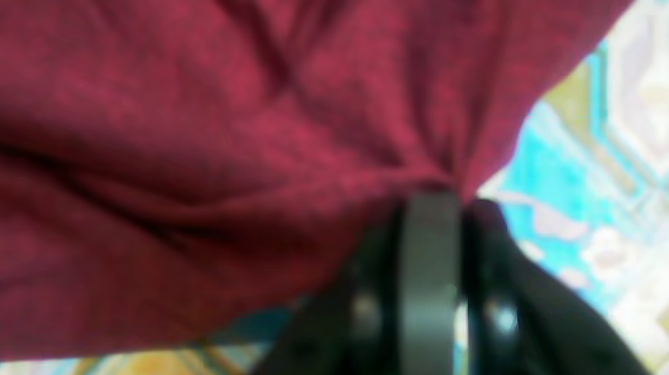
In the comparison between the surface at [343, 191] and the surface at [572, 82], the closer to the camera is the surface at [343, 191].
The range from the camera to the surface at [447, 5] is 15 centimetres.
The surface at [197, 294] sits 15 centimetres from the camera.
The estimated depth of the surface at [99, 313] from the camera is 15 centimetres.
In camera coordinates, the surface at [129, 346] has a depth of 15 centimetres.
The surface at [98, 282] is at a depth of 15 centimetres.
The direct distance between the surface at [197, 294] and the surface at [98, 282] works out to 2 centimetres.
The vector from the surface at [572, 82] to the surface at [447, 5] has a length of 4 centimetres.
